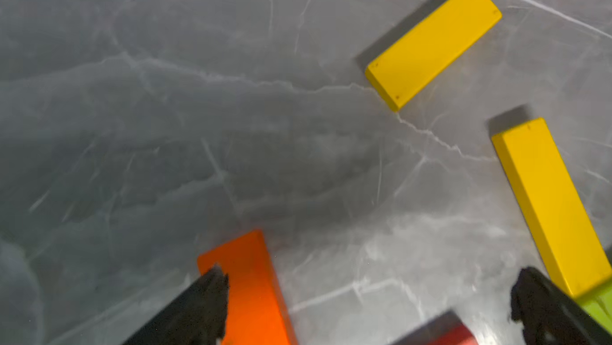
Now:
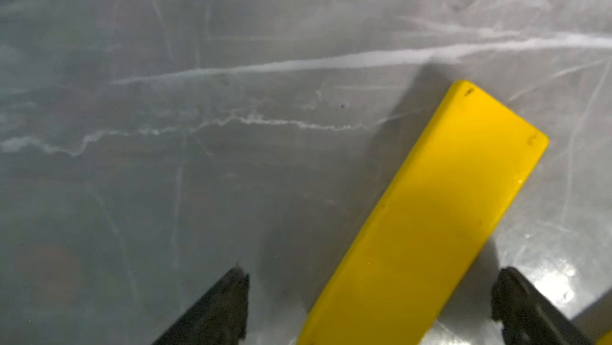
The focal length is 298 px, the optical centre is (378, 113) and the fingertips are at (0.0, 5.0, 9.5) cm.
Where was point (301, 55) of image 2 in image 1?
out of view
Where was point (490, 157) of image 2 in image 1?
[476, 14]
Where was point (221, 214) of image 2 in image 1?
[333, 10]
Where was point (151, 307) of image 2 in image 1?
[277, 43]
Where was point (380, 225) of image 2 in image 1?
[421, 25]
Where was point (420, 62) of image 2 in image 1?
out of view
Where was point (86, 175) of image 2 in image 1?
out of view
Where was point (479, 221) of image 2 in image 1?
[467, 36]
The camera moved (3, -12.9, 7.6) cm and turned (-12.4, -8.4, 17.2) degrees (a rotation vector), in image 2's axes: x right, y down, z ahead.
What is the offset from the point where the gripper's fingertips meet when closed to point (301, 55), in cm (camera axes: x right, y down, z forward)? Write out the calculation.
Same point in image 1: out of view, so can't triangulate
Estimated depth ≈ 10.3 cm
Right of the camera = (x - centre x) * depth / focal length = (301 - 378) * 10.3 / 298 = -2.7 cm
Down from the camera = (y - centre y) * depth / focal length = (55 - 113) * 10.3 / 298 = -2.0 cm
From the fingertips = (right, down, depth) - fingertips = (-2.7, -2.0, 10.3) - (0.0, 5.0, 9.5) = (-2.7, -7.0, 0.8) cm
If I closed now, would that point be between the fingertips? no
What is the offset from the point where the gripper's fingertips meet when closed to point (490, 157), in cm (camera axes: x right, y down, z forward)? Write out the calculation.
Same point in image 1: (476, 14)
Lens distortion: small
Corrected for the turn = (476, 14) rotated by (12.4, 8.4, -17.2) degrees = (490, -110)
Disparity in y = -110 - 157 = -267 px
Pixels from centre = -110 - 113 = -223 px
Depth = (focal length * move down - pixels from centre * move ahead) / disparity = (298 * (-12.9) - (-223) * 7.6) / (-267) = (-3844.2 - (-1694.8)) / (-267) = -2149.4 / (-267) = 8.1 cm
Right of the camera = (x - centre x) * depth / focal length = (490 - 378) * 8.1 / 298 = 3.0 cm
Down from the camera = (y - centre y) * depth / focal length = (157 - 113) * 8.1 / 298 = 1.2 cm
From the fingertips = (right, down, depth) - fingertips = (3.0, 1.2, 8.1) - (0.0, 5.0, 9.5) = (3.0, -3.8, -1.4) cm
If I closed now, would that point be between the fingertips? no
